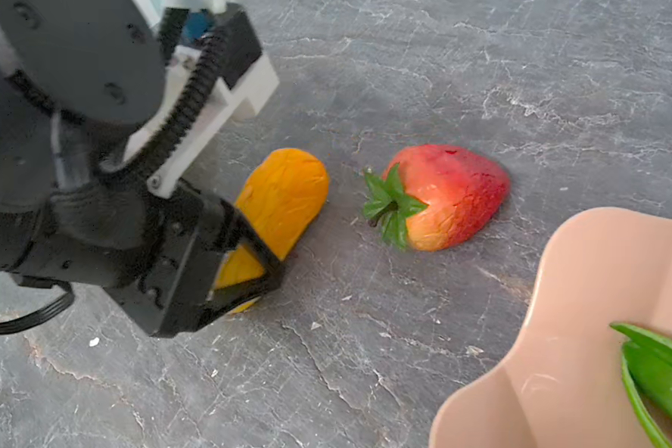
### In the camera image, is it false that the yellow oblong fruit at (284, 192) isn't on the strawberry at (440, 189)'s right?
no

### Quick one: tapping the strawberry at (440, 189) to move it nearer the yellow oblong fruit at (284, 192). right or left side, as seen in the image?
right

